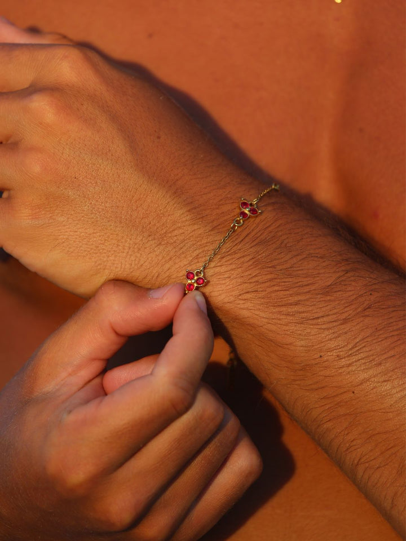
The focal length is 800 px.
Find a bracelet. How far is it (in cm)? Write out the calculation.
Pixel: (238, 222)
Edge pixels: (185, 291), (274, 183)
Size in the image = √((274 - 185)² + (291 - 183)²) = 140 px
Physical size ≈ 5.6 cm
Distance = focal length × physical size / size in the image = 800 × 5.6 / 140 = 32.0 cm
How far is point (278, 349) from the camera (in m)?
0.301
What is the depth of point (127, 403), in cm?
24.9
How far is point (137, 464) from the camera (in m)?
0.257
